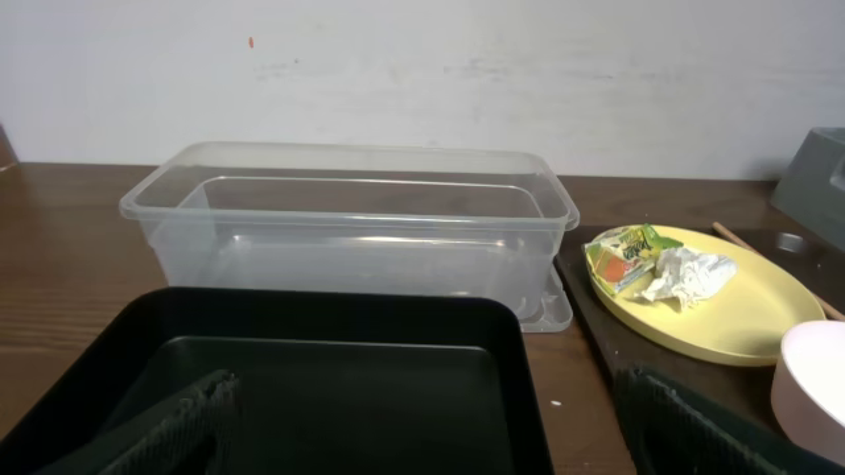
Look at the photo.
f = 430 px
Input: To move the plate at (726, 331) closer to the middle of the picture, which way would it have to go, right or left?
Output: Left
Input: To protect a centred gripper from the white scrap at (693, 272), on which side should a bumper pad go, right or left?
Output: Right
